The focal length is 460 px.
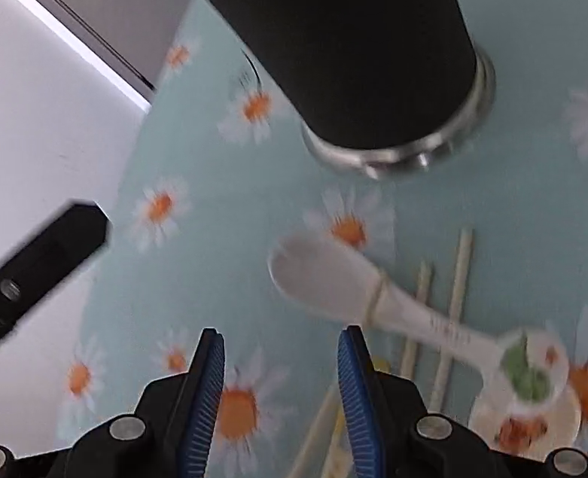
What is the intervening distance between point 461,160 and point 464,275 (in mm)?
61

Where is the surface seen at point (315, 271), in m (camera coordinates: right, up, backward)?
(0.010, -0.015, -0.219)

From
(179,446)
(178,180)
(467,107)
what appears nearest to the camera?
(179,446)

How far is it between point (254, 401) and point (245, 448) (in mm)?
24

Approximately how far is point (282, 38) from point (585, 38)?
0.177 metres

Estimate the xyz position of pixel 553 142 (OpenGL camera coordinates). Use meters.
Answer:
(0.126, 0.046, -0.194)

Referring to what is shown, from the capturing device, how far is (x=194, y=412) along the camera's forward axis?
90 millimetres

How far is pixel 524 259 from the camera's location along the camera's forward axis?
0.594 ft

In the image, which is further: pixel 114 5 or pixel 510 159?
pixel 114 5

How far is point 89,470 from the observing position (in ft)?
0.212

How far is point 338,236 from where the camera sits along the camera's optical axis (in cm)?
23.3

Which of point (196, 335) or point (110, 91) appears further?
point (110, 91)

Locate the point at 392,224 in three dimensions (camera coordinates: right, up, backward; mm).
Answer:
(48, 7, -222)

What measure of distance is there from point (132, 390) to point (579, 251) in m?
0.249

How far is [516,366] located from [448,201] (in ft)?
0.302

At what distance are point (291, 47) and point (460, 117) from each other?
3.76 inches

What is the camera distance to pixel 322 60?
18.2 centimetres

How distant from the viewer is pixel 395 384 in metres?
0.097

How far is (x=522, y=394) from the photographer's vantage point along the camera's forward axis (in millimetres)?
139

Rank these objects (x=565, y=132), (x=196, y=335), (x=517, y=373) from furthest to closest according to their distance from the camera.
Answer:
(x=196, y=335) → (x=565, y=132) → (x=517, y=373)

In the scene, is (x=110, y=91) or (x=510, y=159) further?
(x=110, y=91)

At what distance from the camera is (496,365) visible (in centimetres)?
15.0

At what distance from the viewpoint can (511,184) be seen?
19.8 cm
